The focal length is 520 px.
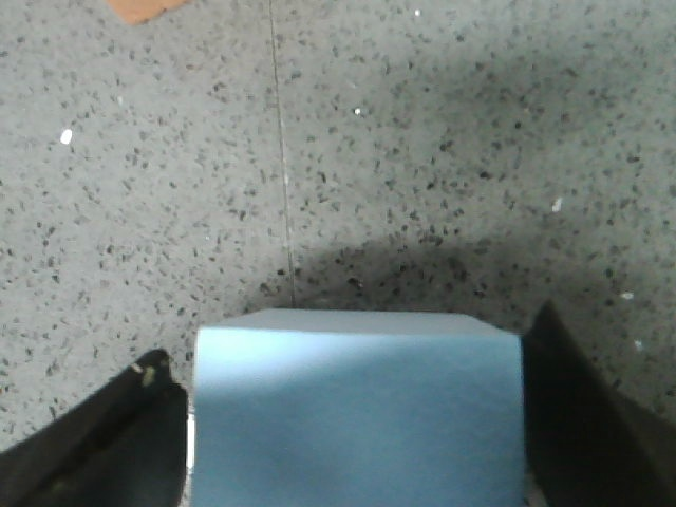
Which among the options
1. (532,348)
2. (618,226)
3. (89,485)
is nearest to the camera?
(89,485)

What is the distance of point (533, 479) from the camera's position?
0.141 metres

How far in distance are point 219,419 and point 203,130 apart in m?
0.099

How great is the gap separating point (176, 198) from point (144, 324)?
40 mm

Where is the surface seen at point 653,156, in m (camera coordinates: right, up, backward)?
(0.091, 0.024, -0.150)

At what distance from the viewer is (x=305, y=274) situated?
156 millimetres

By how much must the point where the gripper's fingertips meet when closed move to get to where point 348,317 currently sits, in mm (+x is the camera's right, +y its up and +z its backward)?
(0, 13, -13)

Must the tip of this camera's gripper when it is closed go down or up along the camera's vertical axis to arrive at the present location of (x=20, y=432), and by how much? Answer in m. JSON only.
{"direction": "down", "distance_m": 0.026}

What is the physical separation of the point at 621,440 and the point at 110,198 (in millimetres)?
148

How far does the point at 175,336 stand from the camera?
158mm

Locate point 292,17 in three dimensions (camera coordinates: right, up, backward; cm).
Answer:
(-1.3, 7.0, -16.4)

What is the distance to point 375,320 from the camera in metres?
0.124

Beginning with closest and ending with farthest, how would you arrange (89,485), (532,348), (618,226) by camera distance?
(89,485) < (532,348) < (618,226)

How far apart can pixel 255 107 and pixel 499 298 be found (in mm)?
93

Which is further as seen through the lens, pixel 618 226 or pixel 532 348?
pixel 618 226

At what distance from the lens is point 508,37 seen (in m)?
0.157

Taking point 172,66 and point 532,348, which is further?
point 172,66

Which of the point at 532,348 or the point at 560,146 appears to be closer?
the point at 532,348

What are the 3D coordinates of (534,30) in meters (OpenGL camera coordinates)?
(0.060, 0.063, -0.156)

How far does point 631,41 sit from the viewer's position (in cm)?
15.3

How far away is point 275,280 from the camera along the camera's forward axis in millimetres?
156

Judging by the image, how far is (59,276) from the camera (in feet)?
0.534

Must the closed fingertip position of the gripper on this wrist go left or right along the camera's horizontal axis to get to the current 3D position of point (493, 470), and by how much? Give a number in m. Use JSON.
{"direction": "right", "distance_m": 0.024}

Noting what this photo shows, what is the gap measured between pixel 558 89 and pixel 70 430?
0.149m

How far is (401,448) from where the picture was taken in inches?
3.53

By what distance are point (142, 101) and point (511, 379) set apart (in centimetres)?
13.7

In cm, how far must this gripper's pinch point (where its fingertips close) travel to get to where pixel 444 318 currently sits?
3.3
